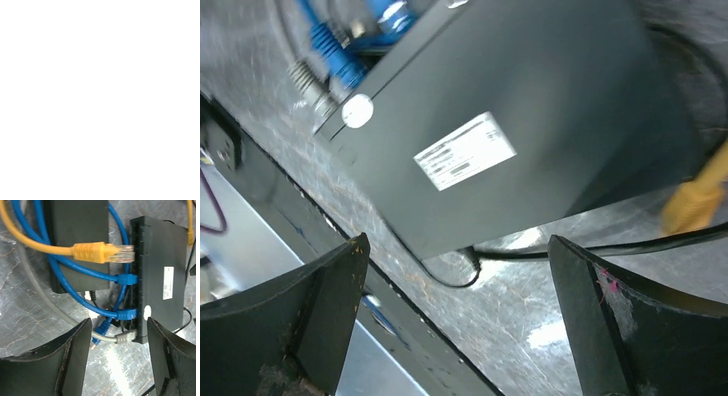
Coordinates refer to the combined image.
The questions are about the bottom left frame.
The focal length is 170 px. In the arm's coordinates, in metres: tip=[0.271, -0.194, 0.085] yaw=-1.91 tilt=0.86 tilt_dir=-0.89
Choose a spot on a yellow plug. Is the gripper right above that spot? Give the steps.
Yellow plug: at (110, 253)
Spot straight below the gripper: (99, 312)
Gap right in the picture ≈ -0.016 m (measured in the arm's xy plane; from this camera angle, the point appears right of the landing spot)
Gap up in the picture ≈ 0.057 m
Picture right, in the arm's axes = (cos(yaw), sin(yaw)) = (cos(-1.91), sin(-1.91)) = (-0.333, -0.943)
Picture up, in the arm's axes = (-sin(yaw), cos(yaw)) = (0.943, -0.333)
Move = gap right · picture right + gap up · picture up = -0.016 · (-0.333, -0.943) + 0.057 · (0.943, -0.333) = (0.059, -0.004) m
Goal = tip + move = (0.271, -0.194) + (0.059, -0.004) = (0.330, -0.198) m
Length of the move = √(0.059² + (-0.004)²) = 0.059 m
Lined up (within 0.02 m)? 0.059 ≥ 0.02, so no
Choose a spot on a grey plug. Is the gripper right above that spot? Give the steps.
Grey plug: at (125, 337)
Spot straight below the gripper: (99, 312)
Gap right in the picture ≈ 0.034 m
Gap up in the picture ≈ -0.037 m
Picture right, in the arm's axes = (cos(yaw), sin(yaw)) = (cos(-1.91), sin(-1.91)) = (-0.333, -0.943)
Picture up, in the arm's axes = (-sin(yaw), cos(yaw)) = (0.943, -0.333)
Move = gap right · picture right + gap up · picture up = 0.034 · (-0.333, -0.943) + (-0.037) · (0.943, -0.333) = (-0.046, -0.020) m
Goal = tip + move = (0.271, -0.194) + (-0.046, -0.020) = (0.225, -0.214) m
Length of the move = √((-0.046)² + (-0.020)²) = 0.050 m
Lined up (within 0.02 m)? 0.050 ≥ 0.02, so no
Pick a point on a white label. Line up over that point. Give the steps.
White label: at (168, 282)
Spot straight below the gripper: (99, 312)
Gap right in the picture ≈ 0.110 m
Gap up in the picture ≈ 0.027 m
Picture right, in the arm's axes = (cos(yaw), sin(yaw)) = (cos(-1.91), sin(-1.91)) = (-0.333, -0.943)
Picture up, in the arm's axes = (-sin(yaw), cos(yaw)) = (0.943, -0.333)
Move = gap right · picture right + gap up · picture up = 0.110 · (-0.333, -0.943) + 0.027 · (0.943, -0.333) = (-0.011, -0.113) m
Goal = tip + move = (0.271, -0.194) + (-0.011, -0.113) = (0.260, -0.307) m
Length of the move = √((-0.011)² + (-0.113)²) = 0.114 m
Already lined up (within 0.02 m)? 0.114 ≥ 0.02, so no
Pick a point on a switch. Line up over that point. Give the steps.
Switch: at (161, 262)
Spot straight below the gripper: (99, 312)
Gap right in the picture ≈ 0.092 m
Gap up in the picture ≈ 0.056 m
Picture right, in the arm's axes = (cos(yaw), sin(yaw)) = (cos(-1.91), sin(-1.91)) = (-0.333, -0.943)
Picture up, in the arm's axes = (-sin(yaw), cos(yaw)) = (0.943, -0.333)
Move = gap right · picture right + gap up · picture up = 0.092 · (-0.333, -0.943) + 0.056 · (0.943, -0.333) = (0.022, -0.105) m
Goal = tip + move = (0.271, -0.194) + (0.022, -0.105) = (0.293, -0.299) m
Length of the move = √(0.022² + (-0.105)²) = 0.107 m
Already lined up (within 0.02 m)? 0.107 ≥ 0.02, so no
